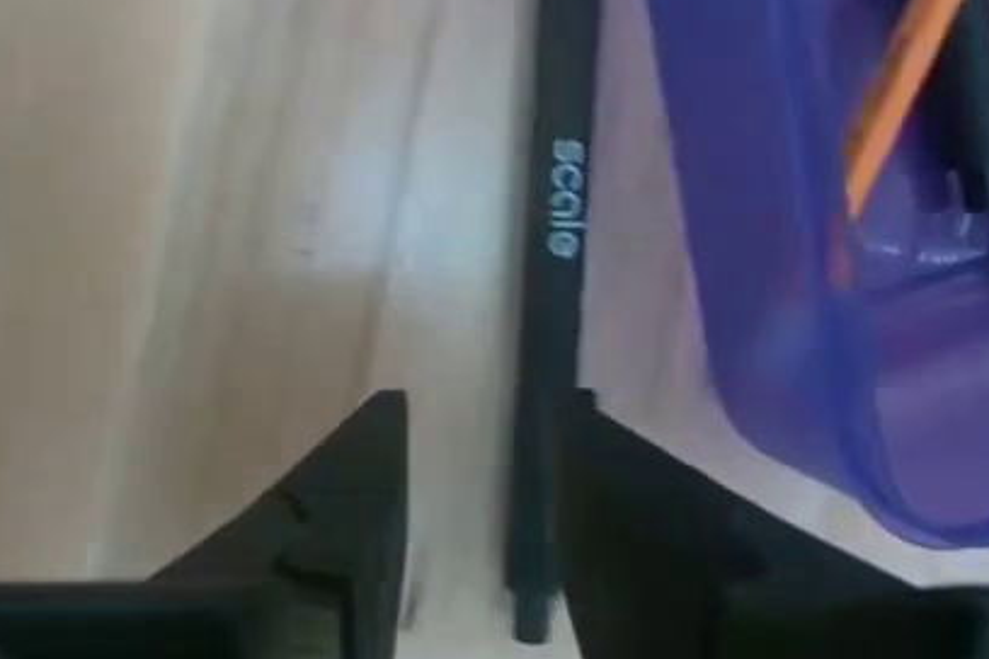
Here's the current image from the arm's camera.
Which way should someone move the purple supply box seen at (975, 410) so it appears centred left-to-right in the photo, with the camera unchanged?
left

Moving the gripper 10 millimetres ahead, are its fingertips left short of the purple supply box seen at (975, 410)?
yes

